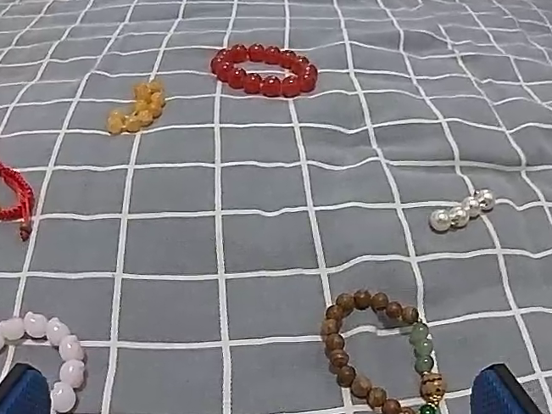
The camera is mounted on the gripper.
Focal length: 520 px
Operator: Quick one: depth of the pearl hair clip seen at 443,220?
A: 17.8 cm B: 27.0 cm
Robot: B
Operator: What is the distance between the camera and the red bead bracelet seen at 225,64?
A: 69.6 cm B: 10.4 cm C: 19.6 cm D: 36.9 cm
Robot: D
